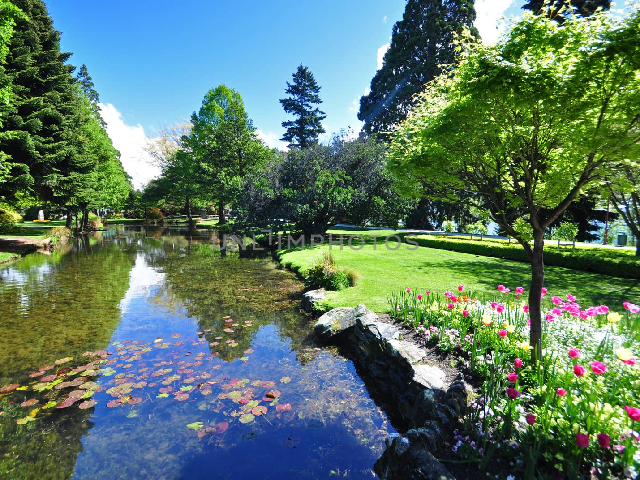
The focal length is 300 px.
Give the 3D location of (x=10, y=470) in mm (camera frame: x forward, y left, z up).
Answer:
(3154, 3358, -2502)

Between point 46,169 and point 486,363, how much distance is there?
26246 millimetres

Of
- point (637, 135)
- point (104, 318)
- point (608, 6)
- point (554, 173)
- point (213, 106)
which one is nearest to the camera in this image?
point (637, 135)

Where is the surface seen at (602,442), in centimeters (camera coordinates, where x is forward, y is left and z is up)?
(227, -211, -151)

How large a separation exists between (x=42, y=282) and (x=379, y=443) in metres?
13.5

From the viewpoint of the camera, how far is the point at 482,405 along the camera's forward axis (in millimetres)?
3454

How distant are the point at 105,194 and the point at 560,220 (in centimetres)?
3992

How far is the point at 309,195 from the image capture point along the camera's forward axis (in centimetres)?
1790

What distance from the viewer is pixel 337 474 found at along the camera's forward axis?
3301 mm

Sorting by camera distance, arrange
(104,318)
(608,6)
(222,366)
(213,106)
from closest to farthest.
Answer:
1. (222,366)
2. (104,318)
3. (608,6)
4. (213,106)

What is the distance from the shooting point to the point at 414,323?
579 cm

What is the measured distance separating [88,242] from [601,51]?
2997 centimetres

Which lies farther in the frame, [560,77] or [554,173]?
[554,173]

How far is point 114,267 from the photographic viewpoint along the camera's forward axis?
14242mm

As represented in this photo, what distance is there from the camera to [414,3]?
2874 centimetres

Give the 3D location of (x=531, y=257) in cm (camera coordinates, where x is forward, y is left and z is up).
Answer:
(415, -290, -24)

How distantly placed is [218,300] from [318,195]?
1010 cm

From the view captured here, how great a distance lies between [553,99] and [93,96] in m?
58.1

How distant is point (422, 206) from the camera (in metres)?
27.9

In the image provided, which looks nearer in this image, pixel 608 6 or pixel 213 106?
pixel 608 6

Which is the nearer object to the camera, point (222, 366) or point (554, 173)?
point (554, 173)

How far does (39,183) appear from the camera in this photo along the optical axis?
19030mm

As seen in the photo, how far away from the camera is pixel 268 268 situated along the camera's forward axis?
14.3 m
